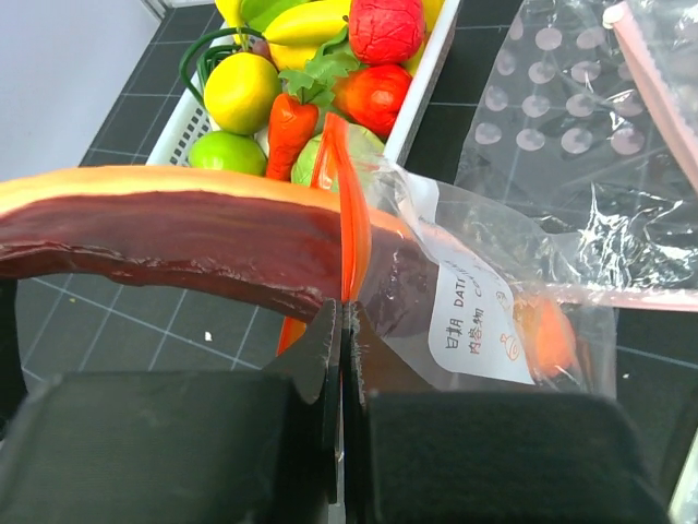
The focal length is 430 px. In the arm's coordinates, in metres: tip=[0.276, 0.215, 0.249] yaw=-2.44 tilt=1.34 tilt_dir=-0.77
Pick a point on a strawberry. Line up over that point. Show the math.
Strawberry: at (384, 27)
Spot straight below the gripper: (455, 400)
Error right in the picture ~ -0.006 m
Error up in the picture ~ 0.271 m
Picture right, in the arm's axes = (cos(yaw), sin(yaw)) = (cos(-2.44), sin(-2.44)) = (-0.764, -0.645)
Picture up, in the arm's axes = (-sin(yaw), cos(yaw)) = (0.645, -0.764)
Move = error right * picture right + error up * picture up = -0.006 * (-0.764, -0.645) + 0.271 * (0.645, -0.764) = (0.179, -0.203) m
Target = tip + move = (0.276, 0.215) + (0.179, -0.203) = (0.455, 0.012) m
Length of the move = sqrt(0.179**2 + (-0.203)**2) = 0.271 m
Lined up before moving (within 0.02 m)? 0.271 >= 0.02, so no
